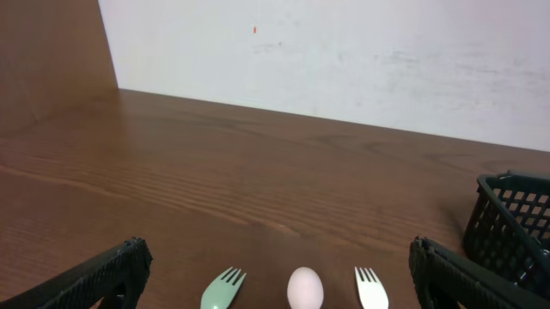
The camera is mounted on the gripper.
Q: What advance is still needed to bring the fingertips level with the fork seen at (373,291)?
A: about 10.6 cm
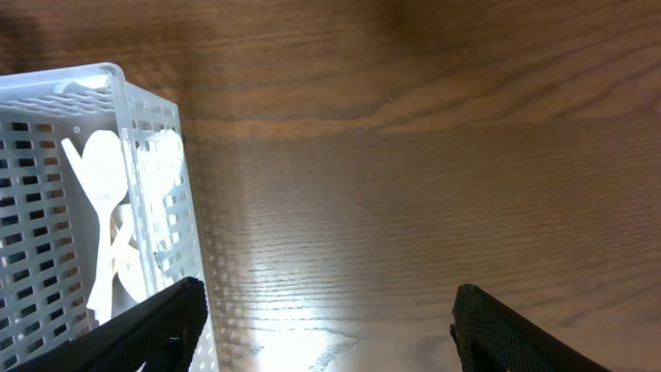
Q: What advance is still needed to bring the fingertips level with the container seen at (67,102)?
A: about 16.3 cm
